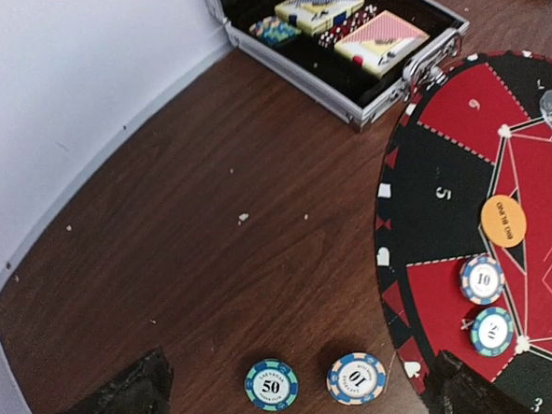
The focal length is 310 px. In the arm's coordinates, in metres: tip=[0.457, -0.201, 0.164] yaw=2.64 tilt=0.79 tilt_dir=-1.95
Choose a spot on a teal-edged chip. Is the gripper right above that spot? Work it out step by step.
Teal-edged chip: at (271, 382)
Spot straight below the gripper: (323, 344)
Error right in the image ≈ -0.039 m
Error up in the image ≈ -0.029 m
Image right, in the arm's axes = (cos(yaw), sin(yaw)) = (cos(2.64), sin(2.64)) = (-0.877, 0.481)
Image up, in the arm's axes = (-sin(yaw), cos(yaw)) = (-0.481, -0.877)
Move = error right × image right + error up × image up = -0.039 × (-0.877, 0.481) + (-0.029) × (-0.481, -0.877) = (0.048, 0.007) m
Goal = tip + move = (0.457, -0.201) + (0.048, 0.007) = (0.505, -0.194) m
Length of the move = √(0.048² + 0.007²) = 0.049 m
Lined up (within 0.02 m)? 0.049 ≥ 0.02, so no
